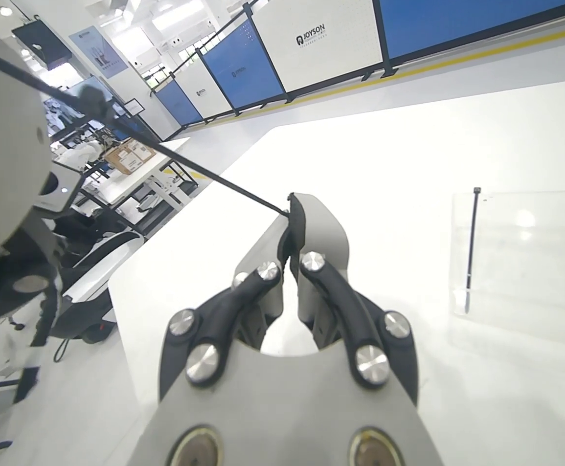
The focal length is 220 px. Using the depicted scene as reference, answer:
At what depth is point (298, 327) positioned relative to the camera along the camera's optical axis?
0.230 meters

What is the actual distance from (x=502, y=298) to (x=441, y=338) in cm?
5.5

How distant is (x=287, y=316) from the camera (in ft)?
0.800

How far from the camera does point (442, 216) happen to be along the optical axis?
8.33 inches

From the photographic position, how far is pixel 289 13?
182.5 centimetres

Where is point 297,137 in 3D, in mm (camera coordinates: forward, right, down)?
(500, 38, -231)

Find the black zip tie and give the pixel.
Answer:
(204, 171)

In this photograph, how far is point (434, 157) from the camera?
0.853 feet

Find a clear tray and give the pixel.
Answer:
[541, 240]

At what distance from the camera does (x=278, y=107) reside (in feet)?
8.698

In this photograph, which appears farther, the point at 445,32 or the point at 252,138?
the point at 252,138

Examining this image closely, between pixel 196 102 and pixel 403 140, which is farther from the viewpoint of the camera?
pixel 196 102

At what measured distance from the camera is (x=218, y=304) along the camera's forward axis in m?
0.078

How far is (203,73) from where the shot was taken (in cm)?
298.6

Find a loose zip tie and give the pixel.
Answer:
(472, 240)

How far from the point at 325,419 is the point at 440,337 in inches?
6.27

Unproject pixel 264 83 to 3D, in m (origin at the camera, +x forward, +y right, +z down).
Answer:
(2.602, -0.224, -1.912)

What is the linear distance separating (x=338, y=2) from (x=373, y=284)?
2430mm

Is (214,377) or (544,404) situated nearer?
(214,377)

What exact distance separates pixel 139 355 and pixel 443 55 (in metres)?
2.547
